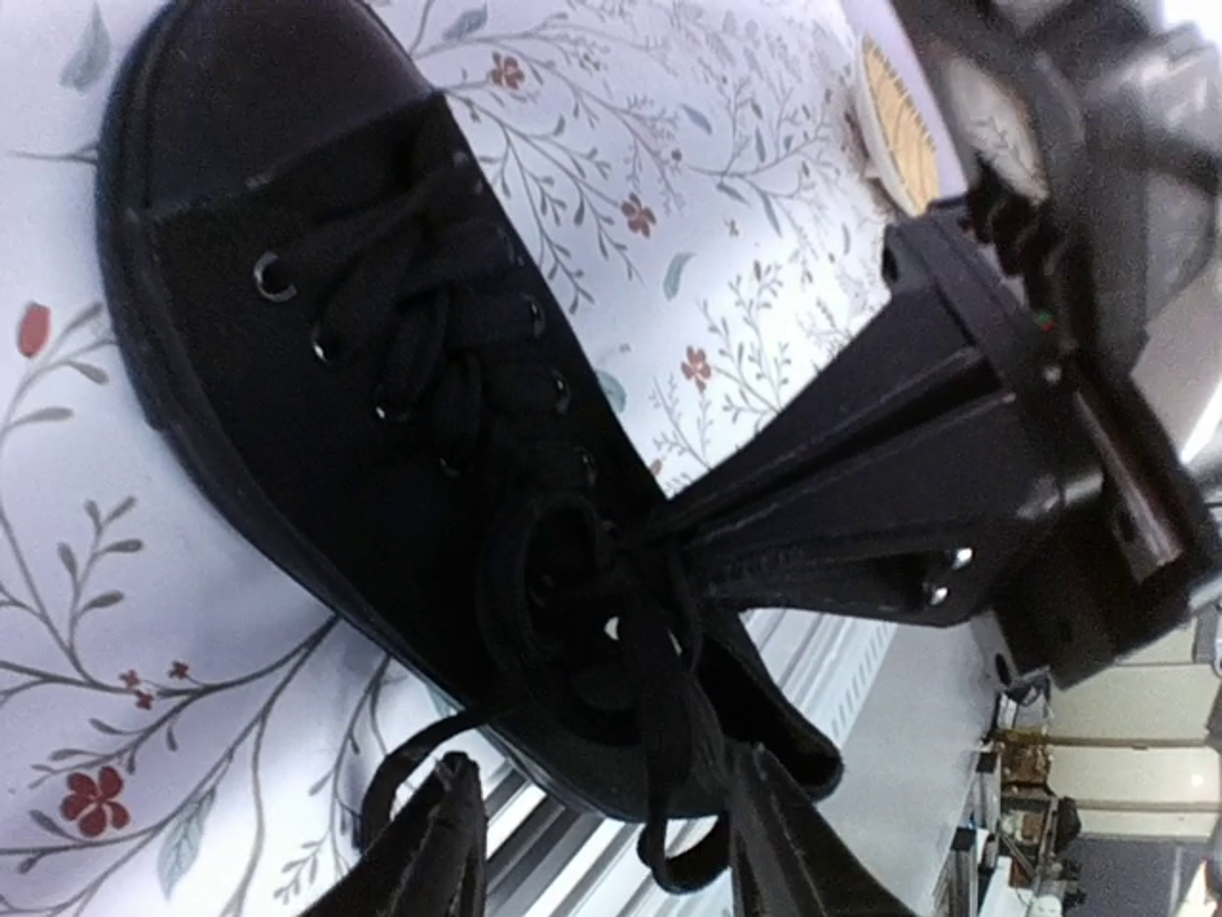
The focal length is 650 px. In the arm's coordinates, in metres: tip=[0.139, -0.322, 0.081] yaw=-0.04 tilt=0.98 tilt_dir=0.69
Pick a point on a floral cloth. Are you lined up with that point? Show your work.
Floral cloth: pixel (197, 725)
Where the gripper would land if lowered straight down: (376, 695)
Offset right in the image ≈ -0.045 m
Offset up in the image ≈ -0.003 m
Image right, in the arm's axes = (cos(yaw), sin(yaw)) = (cos(-0.04), sin(-0.04)) = (0.999, -0.040)
Image up, in the arm's axes = (-sin(yaw), cos(yaw)) = (0.040, 0.999)
Move = offset right × image right + offset up × image up = -0.045 × (0.999, -0.040) + (-0.003) × (0.040, 0.999) = (-0.045, -0.001) m
Target = tip + move = (0.139, -0.322) + (-0.045, -0.001) = (0.094, -0.323) m
Length of the move = √((-0.045)² + (-0.001)²) = 0.045 m
Lined up (within 0.02 m)? 0.045 ≥ 0.02, so no
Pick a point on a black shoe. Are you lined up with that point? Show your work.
Black shoe: pixel (354, 358)
Where the gripper would land if lowered straight down: (376, 695)
Offset right in the image ≈ -0.025 m
Offset up in the image ≈ 0.071 m
Image right, in the arm's axes = (cos(yaw), sin(yaw)) = (cos(-0.04), sin(-0.04)) = (0.999, -0.040)
Image up, in the arm's axes = (-sin(yaw), cos(yaw)) = (0.040, 0.999)
Move = offset right × image right + offset up × image up = -0.025 × (0.999, -0.040) + 0.071 × (0.040, 0.999) = (-0.022, 0.072) m
Target = tip + move = (0.139, -0.322) + (-0.022, 0.072) = (0.117, -0.250) m
Length of the move = √((-0.022)² + 0.072²) = 0.075 m
Lined up (within 0.02 m)? 0.075 ≥ 0.02, so no
